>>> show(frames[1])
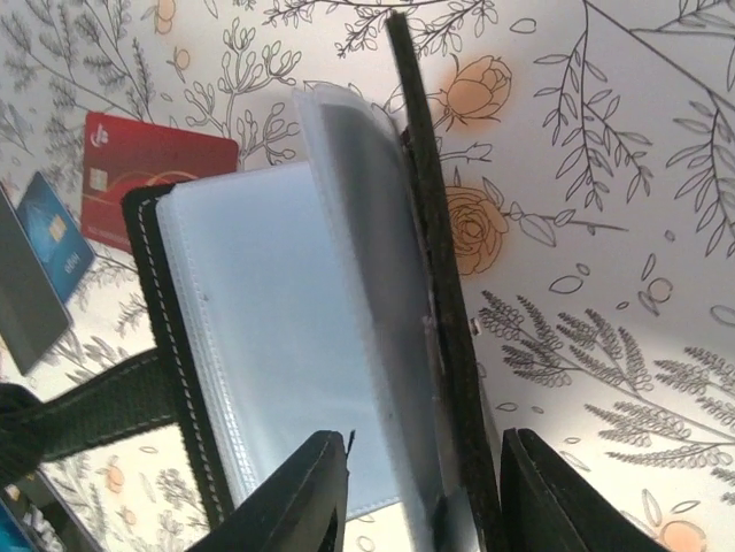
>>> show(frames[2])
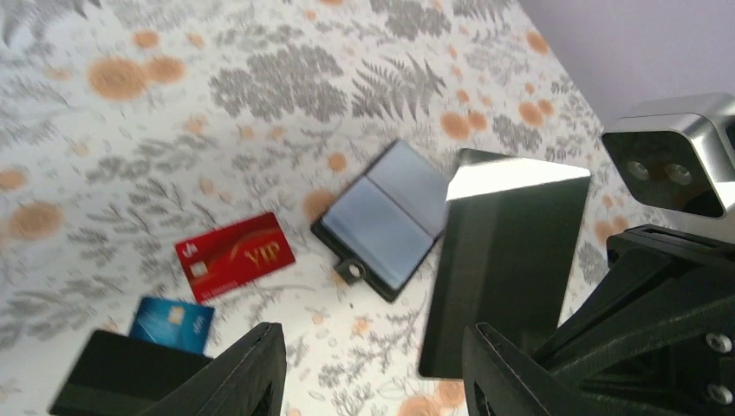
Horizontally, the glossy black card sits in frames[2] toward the right.
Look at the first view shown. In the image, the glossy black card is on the left.
